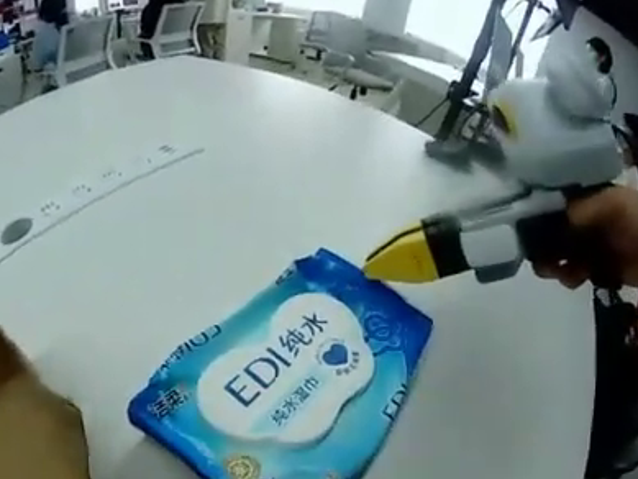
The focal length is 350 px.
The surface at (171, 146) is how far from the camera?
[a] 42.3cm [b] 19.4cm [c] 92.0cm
a
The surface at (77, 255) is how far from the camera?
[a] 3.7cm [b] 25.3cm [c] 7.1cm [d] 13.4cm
b
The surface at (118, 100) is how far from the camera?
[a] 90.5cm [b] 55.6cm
b
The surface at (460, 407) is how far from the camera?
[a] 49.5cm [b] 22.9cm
b
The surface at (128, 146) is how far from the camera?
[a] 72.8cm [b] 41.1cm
b
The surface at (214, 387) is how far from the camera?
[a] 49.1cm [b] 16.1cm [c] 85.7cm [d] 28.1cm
b
